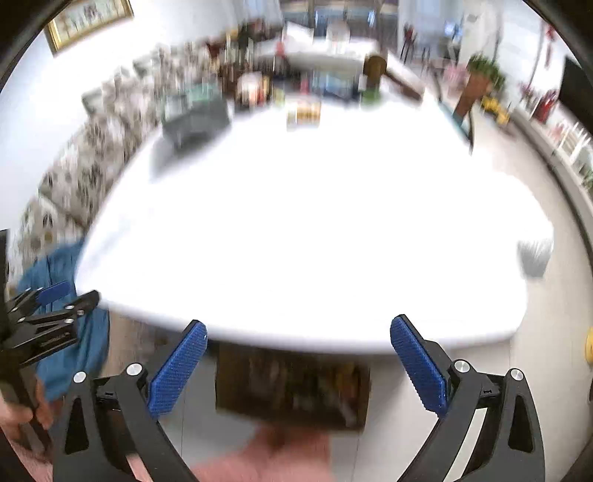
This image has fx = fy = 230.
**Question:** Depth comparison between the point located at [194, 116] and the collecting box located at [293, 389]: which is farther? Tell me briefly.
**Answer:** That's the collecting box.

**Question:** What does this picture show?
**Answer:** A blurry wide-angle view of a living room, with a big white tabletop holding assorted items at its far end, a patterned sofa on the left, and black gripper fingers with blue pads in the foreground.

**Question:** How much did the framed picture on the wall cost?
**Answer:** The photo can't tell us its price.

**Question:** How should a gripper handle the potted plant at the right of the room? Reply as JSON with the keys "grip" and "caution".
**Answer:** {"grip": "hold the pot firmly by its sides, not the leaves", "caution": "keep it upright so that soil does not spill"}

